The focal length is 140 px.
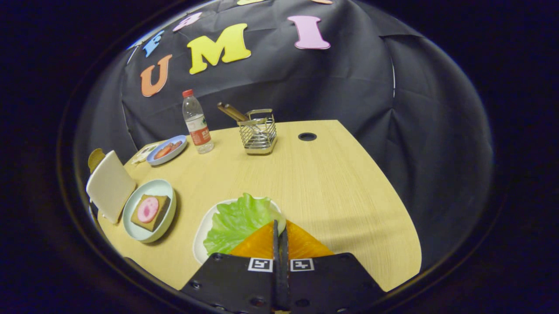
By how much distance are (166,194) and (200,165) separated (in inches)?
5.73

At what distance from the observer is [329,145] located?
37.9 cm

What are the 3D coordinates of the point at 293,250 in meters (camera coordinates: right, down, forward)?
(0.007, 0.078, 0.083)

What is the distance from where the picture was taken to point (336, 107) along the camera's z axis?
0.625m

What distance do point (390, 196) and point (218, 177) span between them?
14.46 inches

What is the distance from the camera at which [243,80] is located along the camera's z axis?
21.78 inches

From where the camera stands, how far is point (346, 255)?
6.1cm

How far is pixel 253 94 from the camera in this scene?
0.599m

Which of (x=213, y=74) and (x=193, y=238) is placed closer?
(x=193, y=238)

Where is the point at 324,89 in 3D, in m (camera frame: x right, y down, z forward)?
(0.197, -0.386, 0.576)

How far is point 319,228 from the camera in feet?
0.577

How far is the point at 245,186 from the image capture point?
10.65 inches

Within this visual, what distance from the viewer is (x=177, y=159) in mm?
401

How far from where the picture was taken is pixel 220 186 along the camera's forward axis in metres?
0.273

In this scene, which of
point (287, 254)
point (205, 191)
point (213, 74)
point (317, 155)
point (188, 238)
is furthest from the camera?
point (213, 74)

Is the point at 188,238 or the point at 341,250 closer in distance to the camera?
the point at 341,250

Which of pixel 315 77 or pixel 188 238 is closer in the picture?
pixel 188 238

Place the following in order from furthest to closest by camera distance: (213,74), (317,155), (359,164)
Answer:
(213,74) > (317,155) > (359,164)

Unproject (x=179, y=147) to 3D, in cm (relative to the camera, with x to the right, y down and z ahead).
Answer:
(-38.6, -4.9, 41.2)

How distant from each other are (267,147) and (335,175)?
18.2cm

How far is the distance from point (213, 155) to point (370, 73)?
31.58 inches

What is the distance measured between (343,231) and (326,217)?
0.038m

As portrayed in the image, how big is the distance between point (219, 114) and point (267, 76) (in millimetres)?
330
